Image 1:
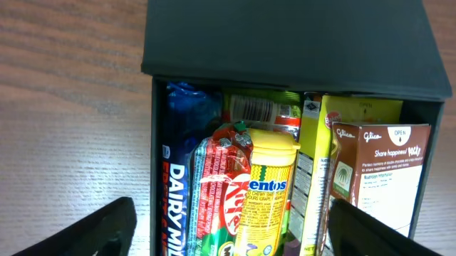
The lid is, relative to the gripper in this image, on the right.
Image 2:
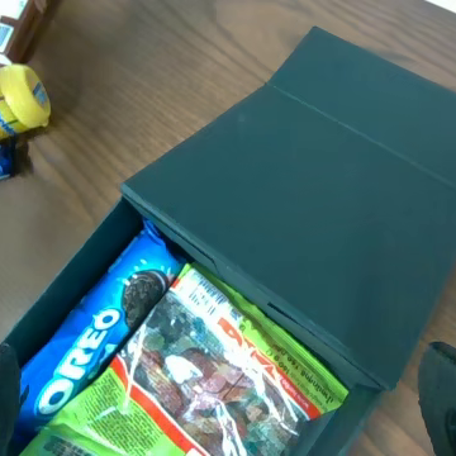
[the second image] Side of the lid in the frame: right.
